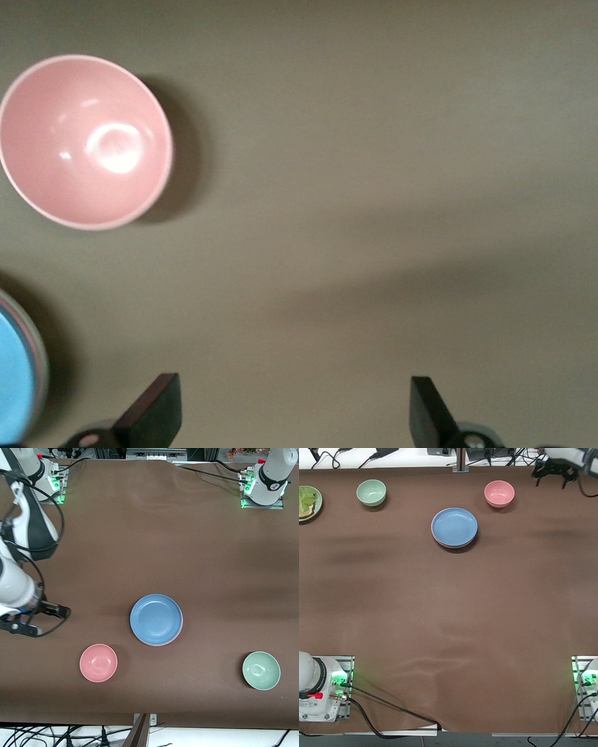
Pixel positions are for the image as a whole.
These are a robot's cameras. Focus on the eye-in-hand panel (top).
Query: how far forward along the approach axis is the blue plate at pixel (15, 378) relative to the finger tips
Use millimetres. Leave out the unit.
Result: 190
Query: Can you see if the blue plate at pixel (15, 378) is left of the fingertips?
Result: yes
